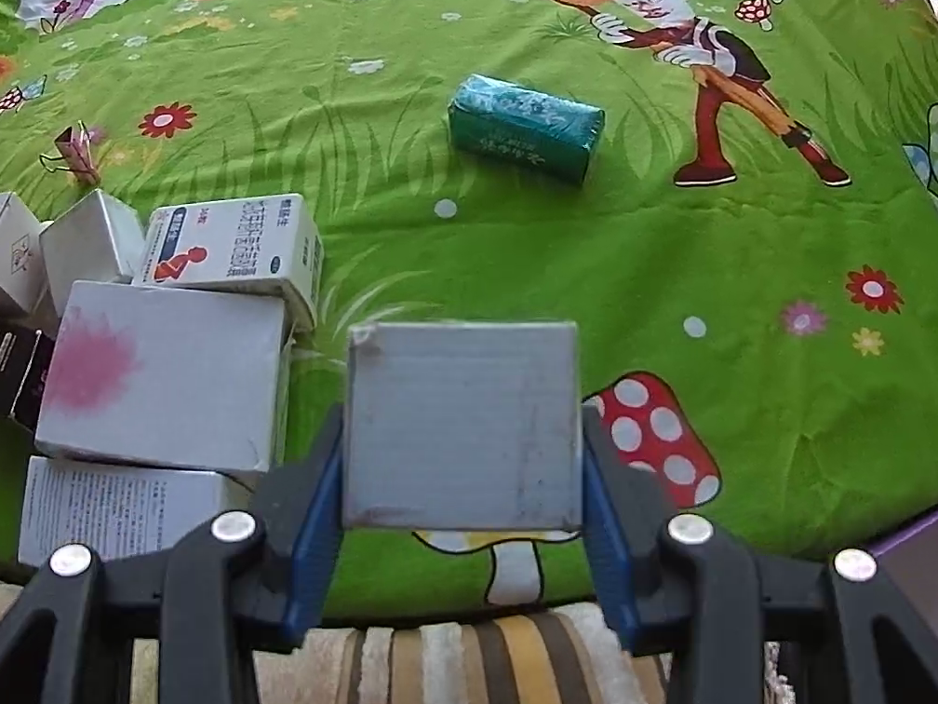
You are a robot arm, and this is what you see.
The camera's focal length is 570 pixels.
Is a left pan the correct fix for the green cartoon cloth at x=783, y=264 being off-centre? no
Suppose a fan blew on the green cartoon cloth at x=783, y=264 from the side that faces the centre of the picture. Which way would it get pushed, left or right? right
